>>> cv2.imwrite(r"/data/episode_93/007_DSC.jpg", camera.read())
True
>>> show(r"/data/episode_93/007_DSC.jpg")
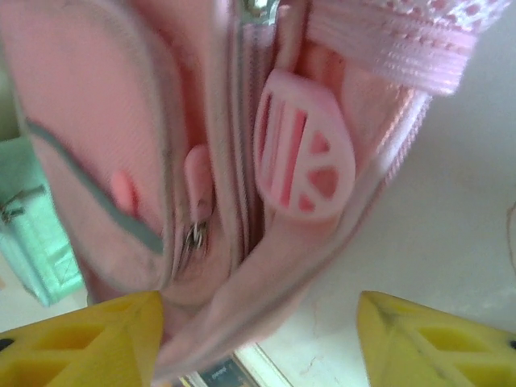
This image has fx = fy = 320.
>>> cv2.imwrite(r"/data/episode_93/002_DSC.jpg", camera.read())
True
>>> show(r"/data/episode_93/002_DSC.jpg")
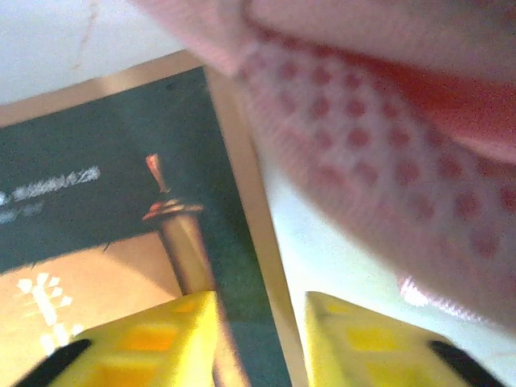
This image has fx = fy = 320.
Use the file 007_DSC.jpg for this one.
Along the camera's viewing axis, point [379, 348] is seventy-eight millimetres out.
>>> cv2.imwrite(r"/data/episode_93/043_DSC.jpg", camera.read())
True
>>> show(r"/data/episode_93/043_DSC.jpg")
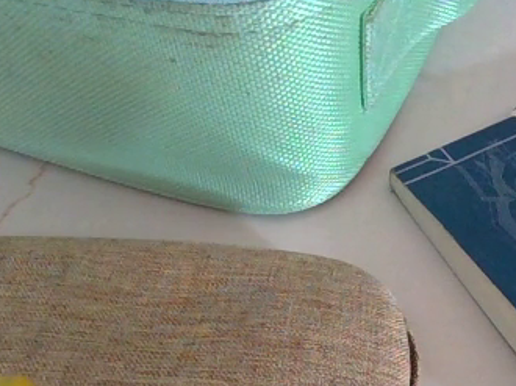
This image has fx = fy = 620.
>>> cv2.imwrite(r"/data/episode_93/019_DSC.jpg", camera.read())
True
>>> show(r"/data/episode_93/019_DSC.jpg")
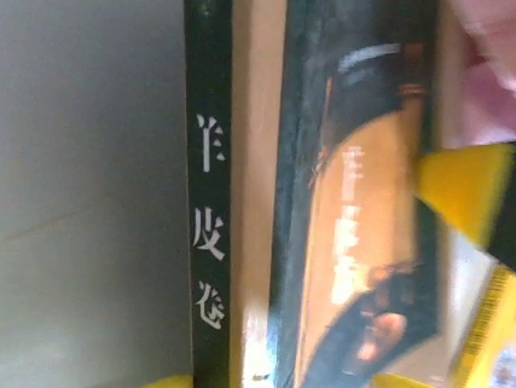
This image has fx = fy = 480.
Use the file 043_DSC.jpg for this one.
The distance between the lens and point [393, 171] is one hundred ninety-eight millimetres.
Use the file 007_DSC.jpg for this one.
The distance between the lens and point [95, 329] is seventy-one millimetres.
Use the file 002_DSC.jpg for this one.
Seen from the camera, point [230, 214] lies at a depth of one hundred millimetres.
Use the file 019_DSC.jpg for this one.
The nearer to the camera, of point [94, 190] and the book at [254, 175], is the book at [254, 175].
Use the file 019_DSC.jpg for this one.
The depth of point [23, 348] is one hundred one millimetres.
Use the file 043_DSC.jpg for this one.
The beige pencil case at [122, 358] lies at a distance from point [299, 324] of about forty-four millimetres.
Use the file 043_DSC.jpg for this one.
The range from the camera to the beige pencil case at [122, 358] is one hundred fifty-seven millimetres.
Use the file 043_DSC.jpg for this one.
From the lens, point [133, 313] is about one hundred sixty-five millimetres away.
